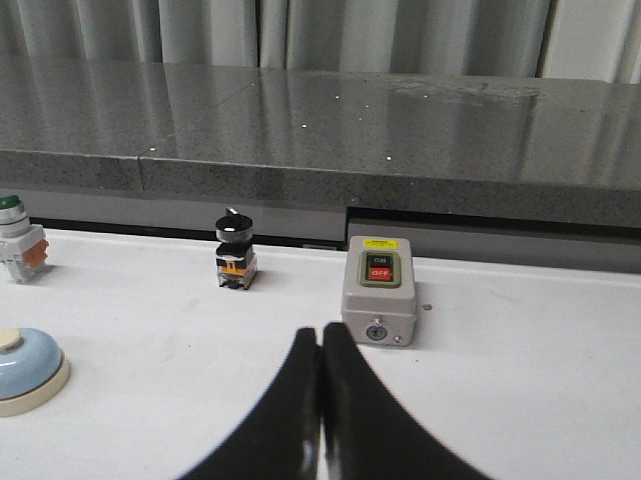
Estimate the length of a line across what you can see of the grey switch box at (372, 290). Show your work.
Real size ≈ 5.5 cm
Edge pixels: (344, 288), (415, 293)
Size in the image = √((415 - 344)² + (293 - 288)²) = 71 px
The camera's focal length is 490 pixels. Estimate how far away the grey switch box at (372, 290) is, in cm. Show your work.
Distance from the camera = focal length × real size / size in the image = 490 × 5.5 / 71 = 38.0 cm
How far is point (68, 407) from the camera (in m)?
0.34
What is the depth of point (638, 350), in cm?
40.7
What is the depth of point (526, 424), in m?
0.34
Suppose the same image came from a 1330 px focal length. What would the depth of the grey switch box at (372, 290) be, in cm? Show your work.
Distance from the camera = focal length × real size / size in the image = 1330 × 5.5 / 71 = 103.0 cm
